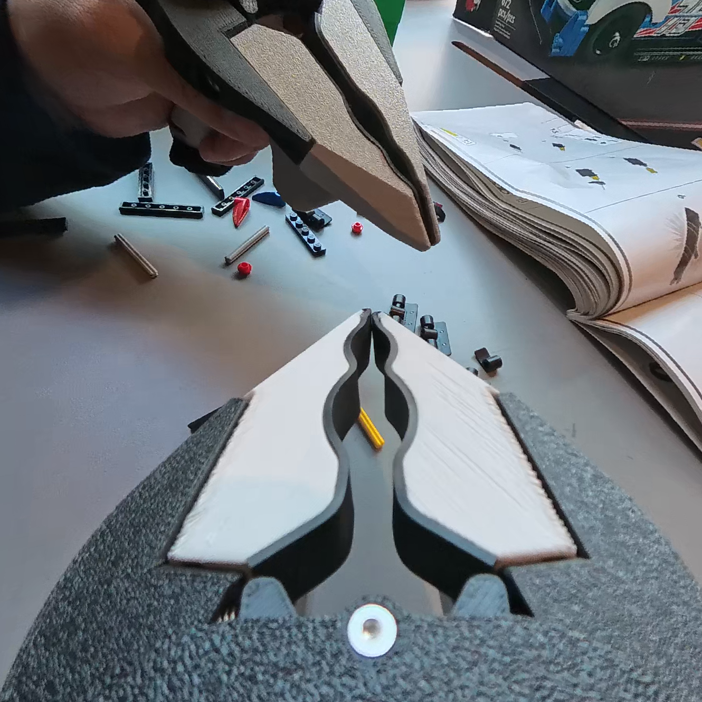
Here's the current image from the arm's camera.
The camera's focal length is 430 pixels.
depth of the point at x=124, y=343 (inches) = 8.4
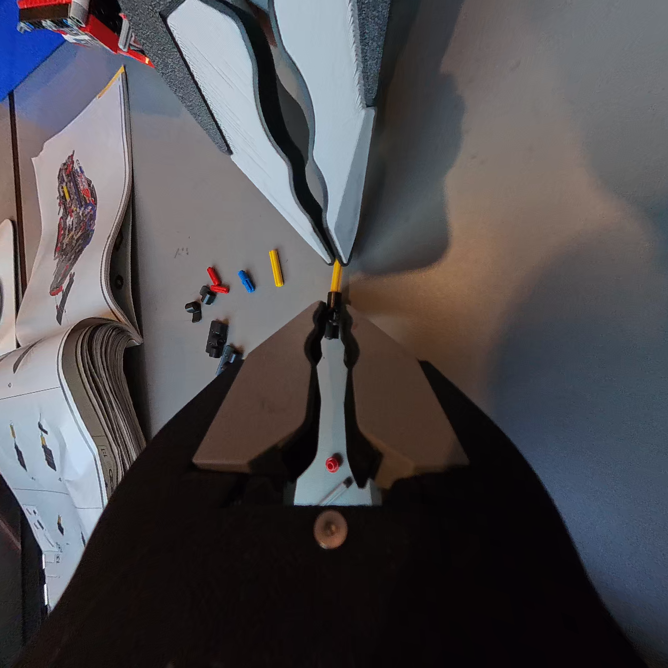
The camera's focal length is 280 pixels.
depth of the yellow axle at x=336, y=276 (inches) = 5.7
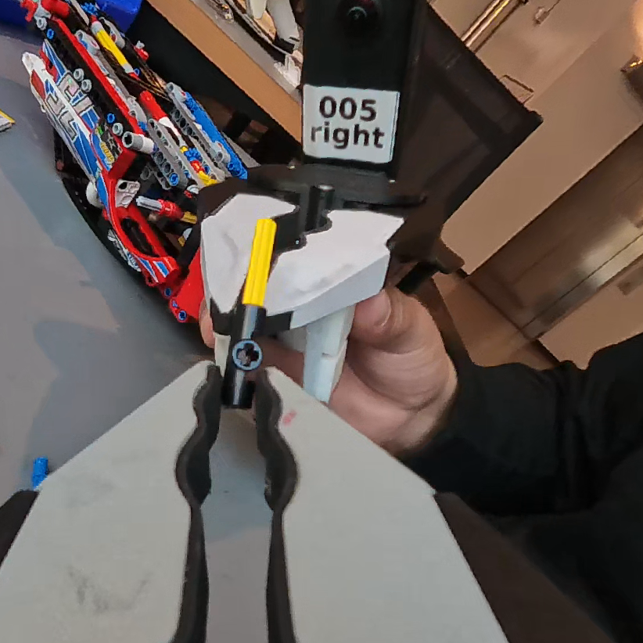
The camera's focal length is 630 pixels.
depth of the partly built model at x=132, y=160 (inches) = 13.1
